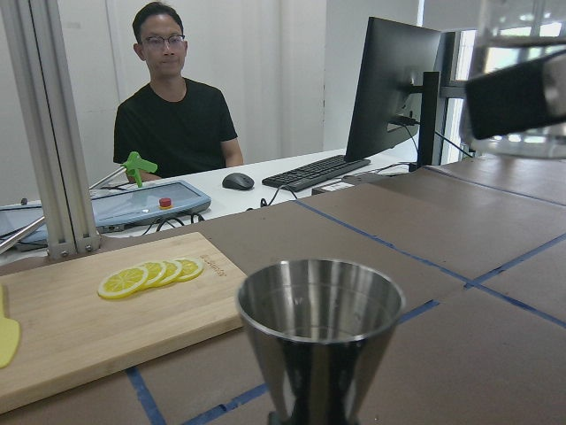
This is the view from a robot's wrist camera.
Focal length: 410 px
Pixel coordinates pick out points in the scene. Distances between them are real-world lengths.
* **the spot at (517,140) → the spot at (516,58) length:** 2.5 cm.
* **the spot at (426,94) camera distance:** 108.2 cm.
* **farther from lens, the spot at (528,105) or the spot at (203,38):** The spot at (203,38).
